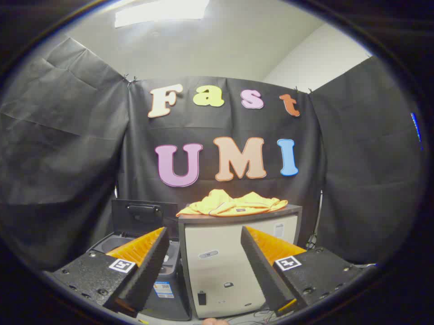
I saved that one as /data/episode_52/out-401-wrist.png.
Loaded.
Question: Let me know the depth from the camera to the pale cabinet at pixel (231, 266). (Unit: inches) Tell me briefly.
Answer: Looks like 13.5 inches.

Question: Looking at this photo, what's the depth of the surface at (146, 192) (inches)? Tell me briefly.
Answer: 33.9 inches from the camera.

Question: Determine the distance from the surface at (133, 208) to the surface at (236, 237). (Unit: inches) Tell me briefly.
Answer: About 19.6 inches.

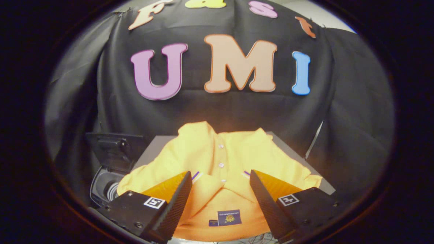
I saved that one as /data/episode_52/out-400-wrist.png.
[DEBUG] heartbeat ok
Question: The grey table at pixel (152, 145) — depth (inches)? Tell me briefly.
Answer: Close to 11.1 inches.

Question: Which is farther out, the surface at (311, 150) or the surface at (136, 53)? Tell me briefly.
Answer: The surface at (311, 150) is the more distant one.

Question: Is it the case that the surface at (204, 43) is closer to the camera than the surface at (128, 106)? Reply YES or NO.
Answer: YES

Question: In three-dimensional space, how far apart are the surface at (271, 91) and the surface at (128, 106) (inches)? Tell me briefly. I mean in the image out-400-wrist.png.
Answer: 30.8 inches or so.

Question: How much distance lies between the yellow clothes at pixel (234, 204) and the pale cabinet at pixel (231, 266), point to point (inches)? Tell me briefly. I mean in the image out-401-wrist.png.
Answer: ~9.4 inches

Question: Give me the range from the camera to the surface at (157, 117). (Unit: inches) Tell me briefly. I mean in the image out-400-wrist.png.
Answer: The surface at (157, 117) sits about 22.8 inches away.

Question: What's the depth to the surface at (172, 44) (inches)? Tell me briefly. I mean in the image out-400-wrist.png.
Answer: It's about 16.1 inches away.

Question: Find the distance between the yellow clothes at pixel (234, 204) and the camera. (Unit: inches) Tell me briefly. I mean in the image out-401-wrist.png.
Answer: 17.8 inches, roughly.

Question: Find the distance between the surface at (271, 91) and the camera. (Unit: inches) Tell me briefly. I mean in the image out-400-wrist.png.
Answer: About 21.7 inches.

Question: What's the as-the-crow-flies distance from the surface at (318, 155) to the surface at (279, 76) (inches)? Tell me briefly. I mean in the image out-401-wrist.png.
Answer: It comes to 68.7 inches.

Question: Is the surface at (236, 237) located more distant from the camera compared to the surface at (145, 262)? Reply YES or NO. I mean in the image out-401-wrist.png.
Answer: YES

